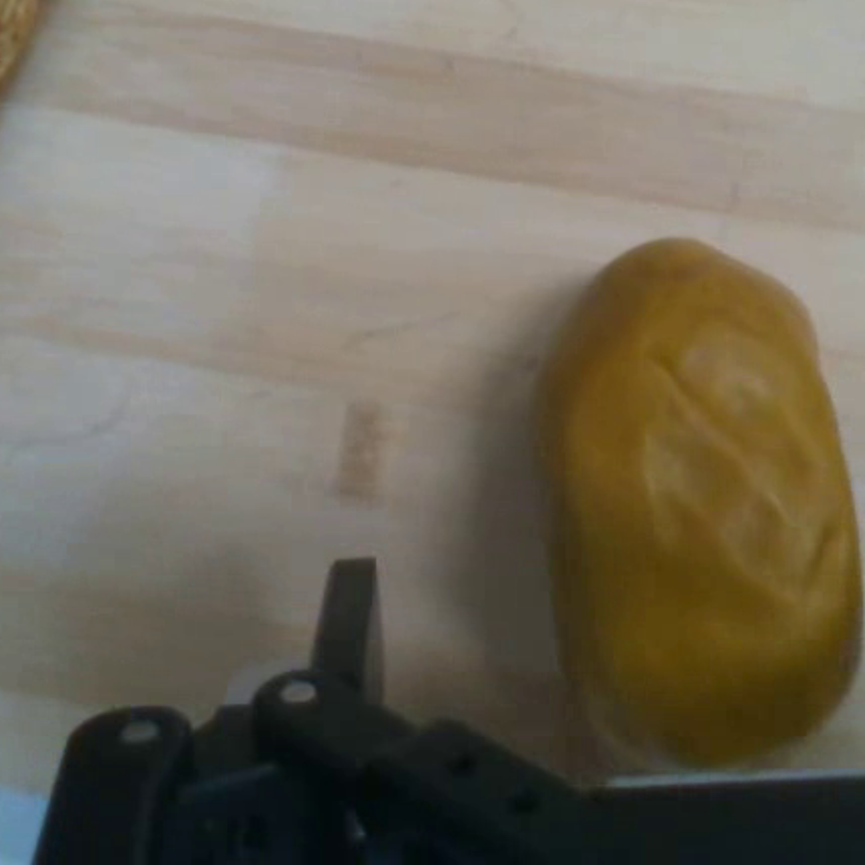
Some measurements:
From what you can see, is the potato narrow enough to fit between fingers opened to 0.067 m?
yes
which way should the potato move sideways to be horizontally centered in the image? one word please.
left
